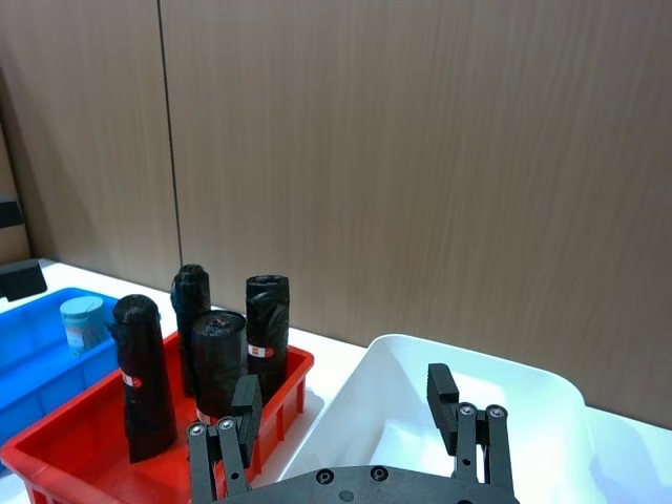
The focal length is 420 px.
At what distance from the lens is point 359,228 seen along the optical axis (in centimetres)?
56.9

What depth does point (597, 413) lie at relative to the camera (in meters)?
0.509

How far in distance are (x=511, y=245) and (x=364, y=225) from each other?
7.37 inches

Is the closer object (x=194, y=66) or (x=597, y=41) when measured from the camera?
(x=597, y=41)

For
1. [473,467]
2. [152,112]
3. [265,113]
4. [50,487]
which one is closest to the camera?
[473,467]

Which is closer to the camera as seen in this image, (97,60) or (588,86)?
(588,86)

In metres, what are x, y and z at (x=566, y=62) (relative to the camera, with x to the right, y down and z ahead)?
(0.238, -0.195, 0.419)

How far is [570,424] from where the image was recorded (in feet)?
1.173

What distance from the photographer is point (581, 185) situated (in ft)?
1.466

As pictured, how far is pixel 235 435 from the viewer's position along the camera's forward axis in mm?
133

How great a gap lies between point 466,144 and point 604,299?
23.9 cm

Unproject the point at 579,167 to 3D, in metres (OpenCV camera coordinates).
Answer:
(0.264, -0.092, 0.443)

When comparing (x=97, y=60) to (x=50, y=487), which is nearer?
(x=50, y=487)

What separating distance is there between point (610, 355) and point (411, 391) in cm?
24.9

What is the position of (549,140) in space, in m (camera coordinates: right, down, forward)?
(0.234, -0.122, 0.446)

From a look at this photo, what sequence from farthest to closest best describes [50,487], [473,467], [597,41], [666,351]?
[666,351]
[597,41]
[50,487]
[473,467]

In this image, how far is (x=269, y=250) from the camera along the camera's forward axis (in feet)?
2.099

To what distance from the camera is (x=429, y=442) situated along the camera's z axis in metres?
0.443

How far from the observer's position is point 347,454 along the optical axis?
379 mm

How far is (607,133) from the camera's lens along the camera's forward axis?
423 mm

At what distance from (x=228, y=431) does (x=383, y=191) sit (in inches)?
17.30

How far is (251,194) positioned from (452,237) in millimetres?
298

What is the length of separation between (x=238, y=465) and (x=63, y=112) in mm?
804
